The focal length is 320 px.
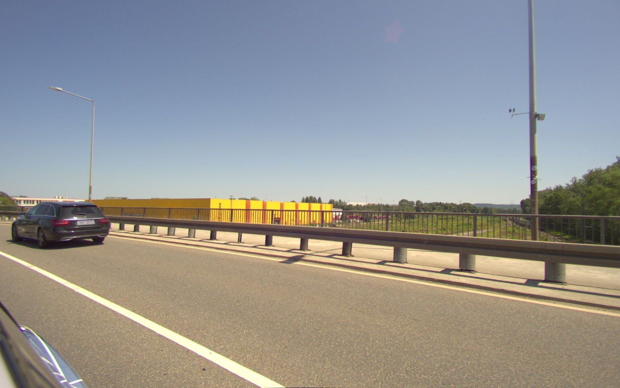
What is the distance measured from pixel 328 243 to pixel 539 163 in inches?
224

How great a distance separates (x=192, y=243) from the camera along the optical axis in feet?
33.7

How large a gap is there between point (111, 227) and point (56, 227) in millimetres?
1411

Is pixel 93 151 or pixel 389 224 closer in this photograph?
pixel 389 224

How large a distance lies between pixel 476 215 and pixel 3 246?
47.0 feet

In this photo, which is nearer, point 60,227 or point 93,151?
point 60,227

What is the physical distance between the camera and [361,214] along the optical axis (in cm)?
1063

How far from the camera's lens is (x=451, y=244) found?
590 cm

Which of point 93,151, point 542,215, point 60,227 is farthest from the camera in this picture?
point 93,151

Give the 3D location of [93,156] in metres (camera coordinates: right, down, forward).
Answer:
(-15.29, -2.55, 23.22)

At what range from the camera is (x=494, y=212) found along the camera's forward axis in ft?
26.6

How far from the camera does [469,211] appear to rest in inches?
334

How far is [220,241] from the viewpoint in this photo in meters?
10.4

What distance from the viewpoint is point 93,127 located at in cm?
2334

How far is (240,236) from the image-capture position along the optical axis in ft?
38.9

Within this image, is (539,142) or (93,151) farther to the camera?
(93,151)

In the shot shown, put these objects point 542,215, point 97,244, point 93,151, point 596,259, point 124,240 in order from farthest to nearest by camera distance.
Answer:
point 93,151 > point 124,240 > point 97,244 > point 542,215 > point 596,259

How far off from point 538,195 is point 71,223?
12.6m

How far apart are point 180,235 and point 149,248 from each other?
2.86 meters

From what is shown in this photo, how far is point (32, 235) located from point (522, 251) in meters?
13.6

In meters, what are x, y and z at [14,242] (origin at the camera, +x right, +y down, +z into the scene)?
(-10.26, 1.72, 11.36)

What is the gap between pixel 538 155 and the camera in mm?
7839

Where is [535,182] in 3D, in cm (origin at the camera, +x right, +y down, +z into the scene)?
(560, -24, 782)
